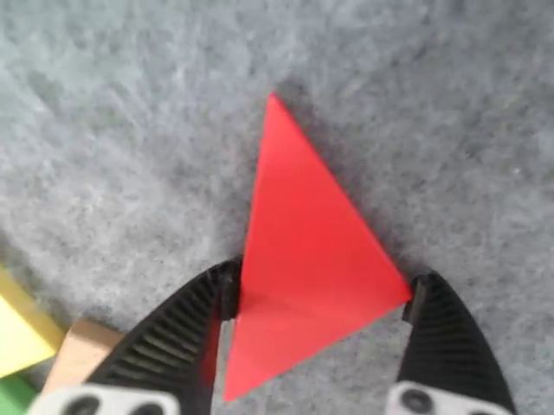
Tell me how far it is between the flat red wooden triangle at <299, 251> and pixel <33, 44>. [mm] Return JSON. Answer: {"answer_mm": 82}
Pixel <355, 23> to pixel <518, 136>, how far in mm? Return JSON. Answer: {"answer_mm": 51}
Can you tell how far the flat red wooden triangle at <299, 251> is from the camera in mm? Return JSON. Answer: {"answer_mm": 104}
Estimate the distance between the camera and pixel <355, 23>. [mm] Return JSON. Answer: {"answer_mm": 89}
What depth would a depth sensor at the camera report for pixel <200, 161> in mm? Return JSON. Answer: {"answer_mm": 104}
Estimate the camera's range to pixel <183, 54>. [mm] Return JSON. Answer: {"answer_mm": 93}
what is distance of pixel <33, 44> to the camera
[mm] Return JSON. Answer: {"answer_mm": 93}
How far off is pixel <518, 136> from whoever took this picture in mm? Return JSON. Answer: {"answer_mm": 100}
